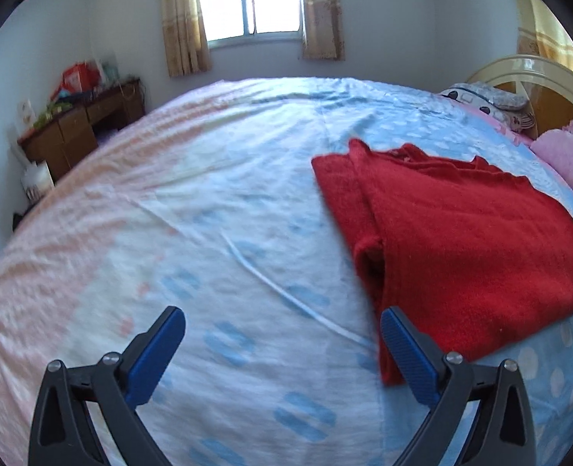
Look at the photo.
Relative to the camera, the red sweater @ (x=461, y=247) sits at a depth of 133 mm.
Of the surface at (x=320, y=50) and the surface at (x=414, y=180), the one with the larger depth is the surface at (x=320, y=50).
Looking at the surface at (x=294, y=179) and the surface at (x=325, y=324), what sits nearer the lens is the surface at (x=325, y=324).
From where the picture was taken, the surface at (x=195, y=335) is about 122 mm away.
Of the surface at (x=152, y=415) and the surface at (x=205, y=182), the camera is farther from the surface at (x=205, y=182).
